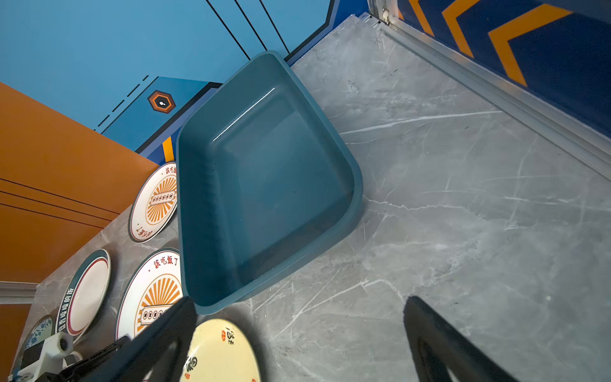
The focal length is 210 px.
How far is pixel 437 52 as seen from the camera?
0.351 meters

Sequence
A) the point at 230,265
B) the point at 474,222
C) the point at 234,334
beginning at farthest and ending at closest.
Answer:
the point at 230,265 > the point at 234,334 > the point at 474,222

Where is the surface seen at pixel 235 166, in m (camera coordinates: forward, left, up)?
(0.402, 0.118, 0.033)

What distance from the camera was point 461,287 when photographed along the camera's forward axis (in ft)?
0.644

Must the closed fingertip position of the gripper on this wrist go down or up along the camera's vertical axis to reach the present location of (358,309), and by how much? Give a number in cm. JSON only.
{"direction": "down", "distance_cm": 7.4}

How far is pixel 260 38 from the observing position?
0.415 m

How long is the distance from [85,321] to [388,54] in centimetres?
75.6

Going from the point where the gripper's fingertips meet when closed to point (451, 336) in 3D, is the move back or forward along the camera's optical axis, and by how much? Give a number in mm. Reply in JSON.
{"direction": "back", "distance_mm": 26}

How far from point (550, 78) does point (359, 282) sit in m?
0.307

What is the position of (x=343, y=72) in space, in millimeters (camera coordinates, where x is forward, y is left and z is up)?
(373, -78, 183)

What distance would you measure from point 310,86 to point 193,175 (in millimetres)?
265

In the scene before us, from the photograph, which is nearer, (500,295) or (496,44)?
(500,295)

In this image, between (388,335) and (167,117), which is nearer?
(388,335)

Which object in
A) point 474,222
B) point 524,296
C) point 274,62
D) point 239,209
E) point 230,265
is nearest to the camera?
point 524,296

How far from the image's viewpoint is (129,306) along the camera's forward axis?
0.404 m

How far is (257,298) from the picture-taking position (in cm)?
28.7

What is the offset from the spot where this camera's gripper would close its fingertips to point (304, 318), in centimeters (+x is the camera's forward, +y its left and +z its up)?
(15.5, -0.8, -9.5)

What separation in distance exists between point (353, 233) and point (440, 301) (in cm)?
10.1

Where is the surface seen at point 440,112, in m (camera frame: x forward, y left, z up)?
(0.267, -0.178, 0.085)

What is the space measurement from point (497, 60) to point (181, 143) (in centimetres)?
51.3

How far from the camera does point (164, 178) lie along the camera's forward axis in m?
0.516

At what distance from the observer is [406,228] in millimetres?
236

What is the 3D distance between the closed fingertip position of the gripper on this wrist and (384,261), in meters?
0.171

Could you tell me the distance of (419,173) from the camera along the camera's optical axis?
251 mm

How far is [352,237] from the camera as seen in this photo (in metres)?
0.259

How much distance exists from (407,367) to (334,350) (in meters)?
0.068

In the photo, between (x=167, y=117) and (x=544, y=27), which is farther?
(x=167, y=117)
